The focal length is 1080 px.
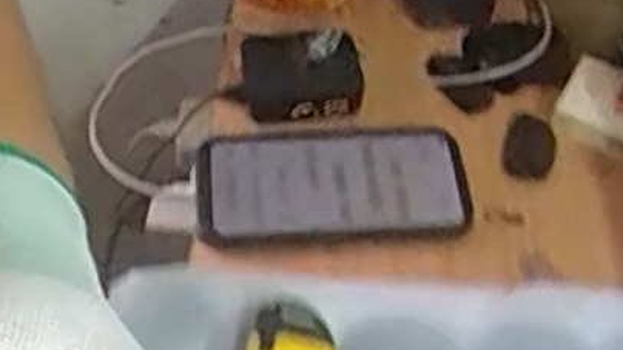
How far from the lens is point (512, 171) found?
2.251ft

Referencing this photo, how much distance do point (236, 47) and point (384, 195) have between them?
0.507 ft

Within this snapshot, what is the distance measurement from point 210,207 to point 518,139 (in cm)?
20.7

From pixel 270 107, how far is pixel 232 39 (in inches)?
2.39

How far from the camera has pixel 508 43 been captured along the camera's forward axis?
0.770 meters

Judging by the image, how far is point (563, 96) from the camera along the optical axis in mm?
715

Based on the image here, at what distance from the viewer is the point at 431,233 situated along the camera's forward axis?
0.649 meters

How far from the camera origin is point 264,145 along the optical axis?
2.177 ft

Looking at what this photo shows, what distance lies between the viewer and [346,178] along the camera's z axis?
26.15 inches

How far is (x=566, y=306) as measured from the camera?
1.663 feet

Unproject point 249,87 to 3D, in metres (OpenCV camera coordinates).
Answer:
(-0.042, -0.060, 0.726)

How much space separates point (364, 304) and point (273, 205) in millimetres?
166

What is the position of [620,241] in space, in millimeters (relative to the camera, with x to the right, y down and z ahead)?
(199, 42, 705)

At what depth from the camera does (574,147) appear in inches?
28.10

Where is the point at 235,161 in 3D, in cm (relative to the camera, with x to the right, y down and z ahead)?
(-4.7, -0.9, 66.1)

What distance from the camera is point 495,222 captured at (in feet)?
2.201

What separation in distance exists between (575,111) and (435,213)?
12.5 cm
